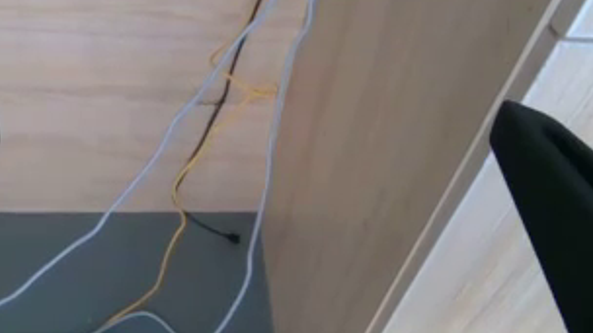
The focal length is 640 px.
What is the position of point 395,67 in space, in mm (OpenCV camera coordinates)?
(91, -91, 628)

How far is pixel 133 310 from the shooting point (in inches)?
41.88

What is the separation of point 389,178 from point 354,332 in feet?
0.62

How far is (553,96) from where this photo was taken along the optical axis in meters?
0.43

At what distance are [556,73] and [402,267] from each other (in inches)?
9.84

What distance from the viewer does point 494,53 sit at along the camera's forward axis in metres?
0.47

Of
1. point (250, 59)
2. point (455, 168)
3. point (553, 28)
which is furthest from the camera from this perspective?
point (250, 59)

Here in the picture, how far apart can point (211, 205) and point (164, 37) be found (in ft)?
1.26

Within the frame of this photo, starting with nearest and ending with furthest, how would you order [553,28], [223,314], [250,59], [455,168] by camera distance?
1. [553,28]
2. [455,168]
3. [250,59]
4. [223,314]

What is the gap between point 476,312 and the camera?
63.5cm

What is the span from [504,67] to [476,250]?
0.17m

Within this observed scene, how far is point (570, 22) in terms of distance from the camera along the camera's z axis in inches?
15.50

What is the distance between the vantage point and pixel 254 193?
1.19 meters

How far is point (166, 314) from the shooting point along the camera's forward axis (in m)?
1.07

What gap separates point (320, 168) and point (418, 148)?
0.28 metres

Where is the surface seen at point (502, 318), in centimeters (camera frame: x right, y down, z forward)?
(18.8, 14.2, 64.6)

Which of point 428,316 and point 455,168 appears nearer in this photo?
point 455,168

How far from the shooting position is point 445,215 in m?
0.54

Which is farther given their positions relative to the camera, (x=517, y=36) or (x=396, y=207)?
(x=396, y=207)

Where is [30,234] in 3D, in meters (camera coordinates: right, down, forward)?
(-0.467, 0.124, 1.111)

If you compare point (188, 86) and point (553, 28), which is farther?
point (188, 86)

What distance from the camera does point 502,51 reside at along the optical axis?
459 millimetres

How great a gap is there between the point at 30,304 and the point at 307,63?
59.5 centimetres
